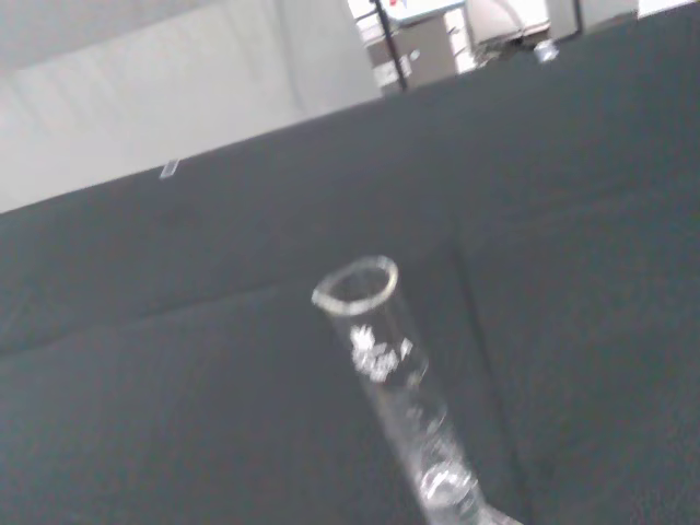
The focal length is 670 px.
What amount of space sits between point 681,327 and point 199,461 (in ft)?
1.072

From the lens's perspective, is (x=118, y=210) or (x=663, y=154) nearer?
(x=663, y=154)

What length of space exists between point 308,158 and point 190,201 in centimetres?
14.8

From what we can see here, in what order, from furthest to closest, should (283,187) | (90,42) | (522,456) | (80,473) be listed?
(90,42), (283,187), (80,473), (522,456)

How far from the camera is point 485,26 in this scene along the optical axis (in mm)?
2358

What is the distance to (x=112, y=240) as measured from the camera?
768mm

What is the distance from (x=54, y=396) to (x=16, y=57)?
1091 mm

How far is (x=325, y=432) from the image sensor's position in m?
0.443

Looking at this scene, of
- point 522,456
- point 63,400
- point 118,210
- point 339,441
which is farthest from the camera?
point 118,210

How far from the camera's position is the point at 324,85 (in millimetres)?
1771

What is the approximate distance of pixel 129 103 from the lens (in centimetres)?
155.1

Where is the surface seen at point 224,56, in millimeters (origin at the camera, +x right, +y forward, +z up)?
(-308, 1618, 500)

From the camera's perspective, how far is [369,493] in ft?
1.298

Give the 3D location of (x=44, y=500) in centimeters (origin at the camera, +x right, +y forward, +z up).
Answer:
(-21.9, 47.8, -16.8)

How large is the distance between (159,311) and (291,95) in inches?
47.87

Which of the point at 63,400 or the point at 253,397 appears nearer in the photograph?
the point at 253,397

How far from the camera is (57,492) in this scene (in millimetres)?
479

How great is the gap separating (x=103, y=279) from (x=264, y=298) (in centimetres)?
21.7

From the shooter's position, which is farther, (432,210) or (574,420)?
(432,210)

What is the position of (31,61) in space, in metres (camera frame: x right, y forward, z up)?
(-0.678, 1.422, 0.426)

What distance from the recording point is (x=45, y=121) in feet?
4.841

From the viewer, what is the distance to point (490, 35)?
2371 mm

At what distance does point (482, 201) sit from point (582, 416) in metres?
0.251
